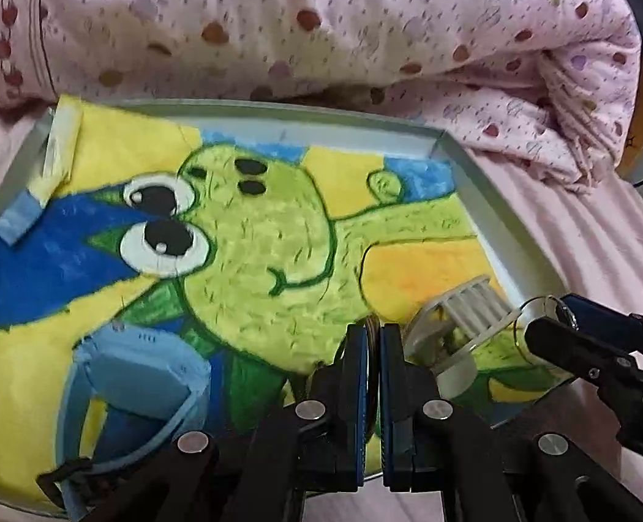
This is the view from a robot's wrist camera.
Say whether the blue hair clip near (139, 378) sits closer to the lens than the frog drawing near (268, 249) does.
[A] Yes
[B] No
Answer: A
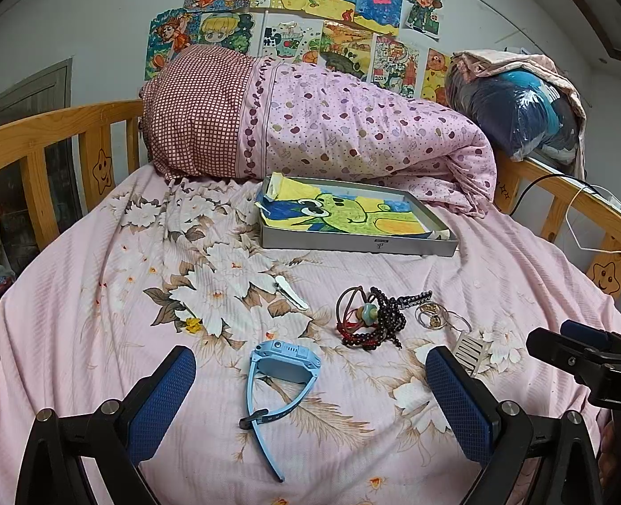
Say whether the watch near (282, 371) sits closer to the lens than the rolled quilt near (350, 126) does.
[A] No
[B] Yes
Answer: B
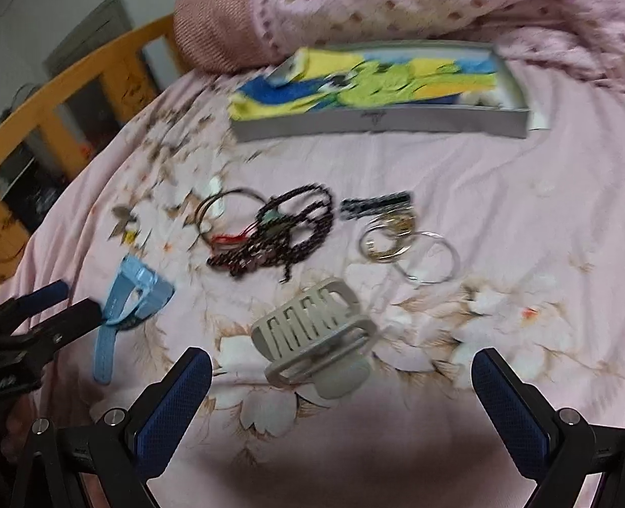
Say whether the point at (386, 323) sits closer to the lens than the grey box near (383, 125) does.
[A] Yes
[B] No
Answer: A
